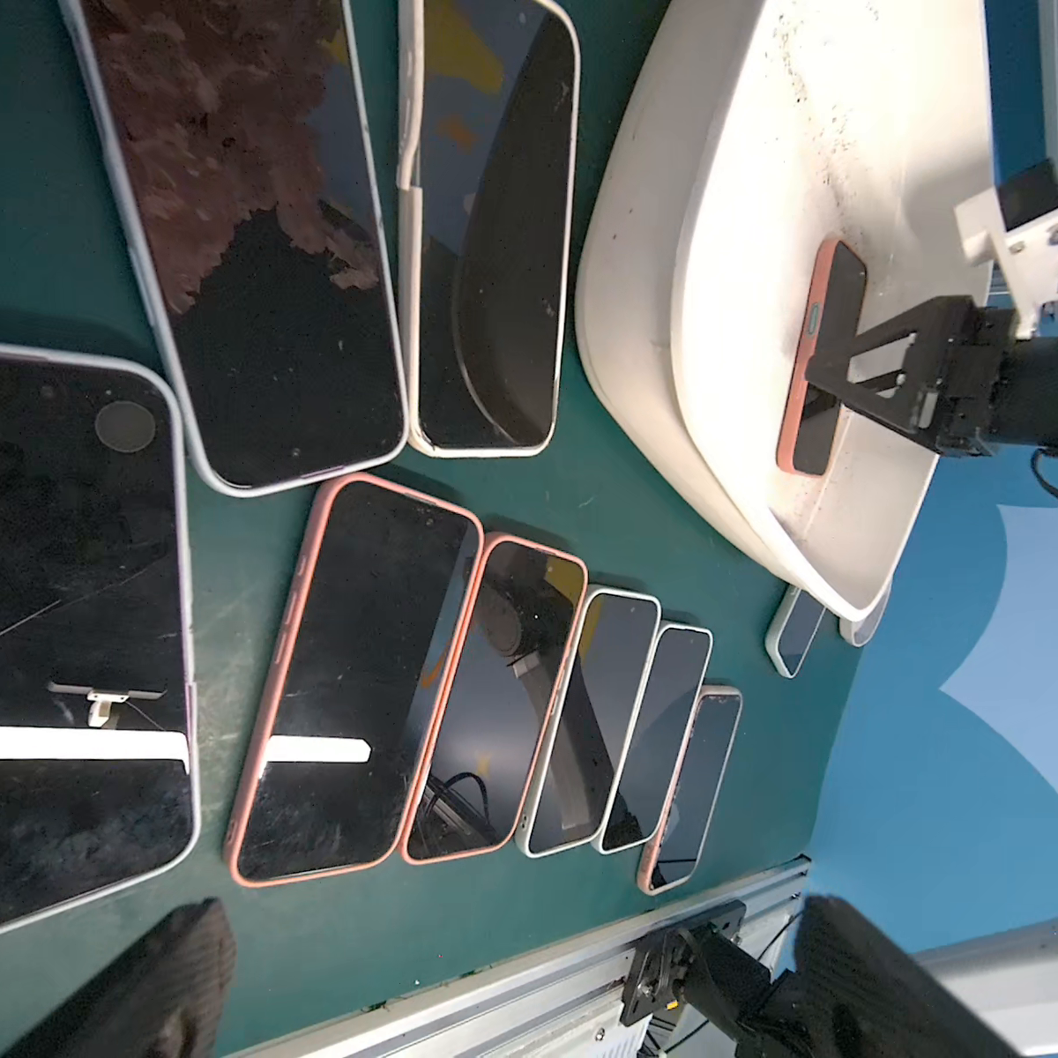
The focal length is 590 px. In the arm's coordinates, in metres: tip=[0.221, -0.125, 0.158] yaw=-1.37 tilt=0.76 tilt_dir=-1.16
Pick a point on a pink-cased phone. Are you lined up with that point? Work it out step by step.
Pink-cased phone: at (353, 479)
Where the gripper would land if lowered straight down: (215, 626)
Offset right in the picture ≈ 0.048 m
Offset up in the picture ≈ 0.041 m
Picture right, in the arm's axes = (cos(yaw), sin(yaw)) = (cos(-1.37), sin(-1.37)) = (0.199, -0.980)
Picture up, in the arm's axes = (-sin(yaw), cos(yaw)) = (0.980, 0.199)
Move = offset right × picture right + offset up × picture up = 0.048 × (0.199, -0.980) + 0.041 × (0.980, 0.199) = (0.050, -0.039) m
New position = tip + move = (0.221, -0.125) + (0.050, -0.039) = (0.271, -0.164) m
Distance to move = √(0.050² + (-0.039)²) = 0.063 m
Lined up (within 0.02 m)? 0.063 ≥ 0.02, so no
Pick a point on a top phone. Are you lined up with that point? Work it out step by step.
Top phone: at (488, 108)
Where the gripper would land if lowered straight down: (215, 626)
Offset right in the picture ≈ 0.113 m
Offset up in the picture ≈ 0.159 m
Picture right, in the arm's axes = (cos(yaw), sin(yaw)) = (cos(-1.37), sin(-1.37)) = (0.199, -0.980)
Picture up, in the arm's axes = (-sin(yaw), cos(yaw)) = (0.980, 0.199)
Move = offset right × picture right + offset up × picture up = 0.113 × (0.199, -0.980) + 0.159 × (0.980, 0.199) = (0.178, -0.079) m
New position = tip + move = (0.221, -0.125) + (0.178, -0.079) = (0.399, -0.204) m
Distance to move = √(0.178² + (-0.079)²) = 0.195 m
Lined up (within 0.02 m)? 0.195 ≥ 0.02, so no
